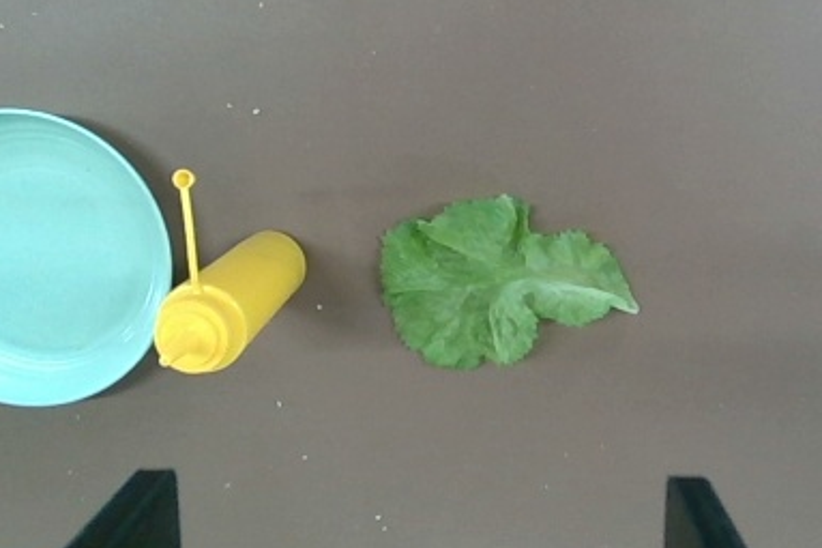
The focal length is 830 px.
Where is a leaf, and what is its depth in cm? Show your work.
Pixel: (471, 280)
Endpoints: (394, 317), (592, 241)
Apparent span = √((592 - 394)² + (317 - 241)²) = 212 px
Physical span ≈ 14.1 cm
Distance = focal length × physical span / apparent span = 830 × 14.1 / 212 = 55.2 cm
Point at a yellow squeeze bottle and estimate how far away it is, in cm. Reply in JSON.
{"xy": [209, 319], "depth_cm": 40.9}
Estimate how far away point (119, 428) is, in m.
0.579
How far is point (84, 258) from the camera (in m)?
0.555
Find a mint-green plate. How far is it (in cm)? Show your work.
Pixel: (22, 265)
Endpoints: (21, 110), (21, 405)
Apparent span = 405 - 110 = 295 px
Physical span ≈ 19.7 cm
Distance = focal length × physical span / apparent span = 830 × 19.7 / 295 = 55.4 cm
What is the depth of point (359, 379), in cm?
57.0
